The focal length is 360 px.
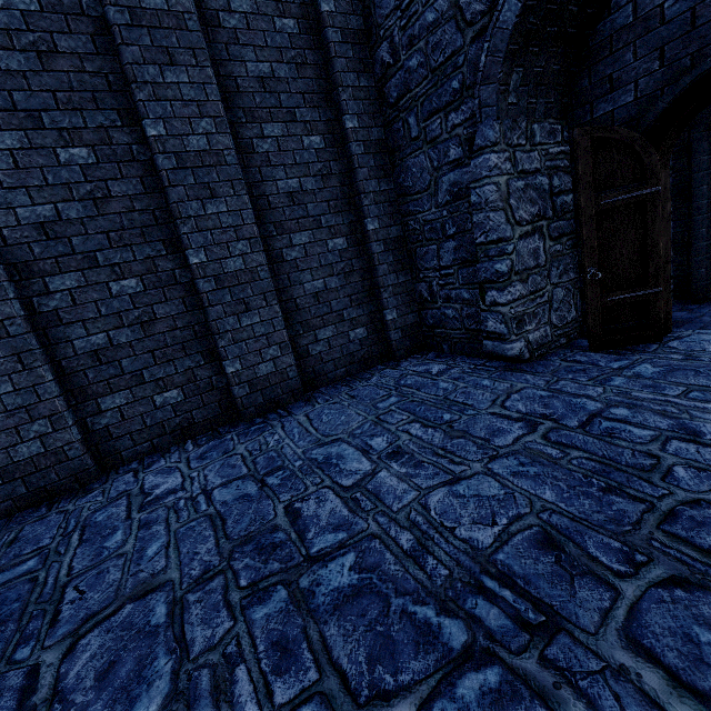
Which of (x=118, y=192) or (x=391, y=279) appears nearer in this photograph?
(x=118, y=192)

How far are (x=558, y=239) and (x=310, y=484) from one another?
174 inches

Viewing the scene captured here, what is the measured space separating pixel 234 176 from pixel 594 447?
16.4ft

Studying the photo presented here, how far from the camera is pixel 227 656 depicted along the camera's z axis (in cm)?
185

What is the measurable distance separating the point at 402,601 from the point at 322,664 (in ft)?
1.61

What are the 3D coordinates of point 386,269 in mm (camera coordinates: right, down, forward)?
(512, -1442, 5953)

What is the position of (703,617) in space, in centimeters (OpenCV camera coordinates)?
(151, 113, 154)

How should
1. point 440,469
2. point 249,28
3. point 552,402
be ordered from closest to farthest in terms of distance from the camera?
point 440,469
point 552,402
point 249,28

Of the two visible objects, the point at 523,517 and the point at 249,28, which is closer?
the point at 523,517

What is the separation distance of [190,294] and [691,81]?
5.96 meters

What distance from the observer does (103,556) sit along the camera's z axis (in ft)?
9.48

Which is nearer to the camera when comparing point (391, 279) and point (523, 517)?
point (523, 517)

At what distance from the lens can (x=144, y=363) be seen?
15.0ft

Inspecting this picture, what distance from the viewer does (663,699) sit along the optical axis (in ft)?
4.32

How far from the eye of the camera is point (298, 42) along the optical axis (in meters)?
5.08

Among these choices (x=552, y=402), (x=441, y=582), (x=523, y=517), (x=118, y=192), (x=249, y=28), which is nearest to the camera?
(x=441, y=582)

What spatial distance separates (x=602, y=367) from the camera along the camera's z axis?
13.6ft

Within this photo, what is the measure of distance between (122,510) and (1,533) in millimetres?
1334

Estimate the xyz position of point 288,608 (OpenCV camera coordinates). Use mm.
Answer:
(-386, 1451, 2041)

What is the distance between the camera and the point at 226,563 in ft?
8.18

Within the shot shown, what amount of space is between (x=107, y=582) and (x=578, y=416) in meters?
4.07

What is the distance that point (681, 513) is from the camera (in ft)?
6.72

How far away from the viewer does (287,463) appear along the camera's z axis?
366 centimetres
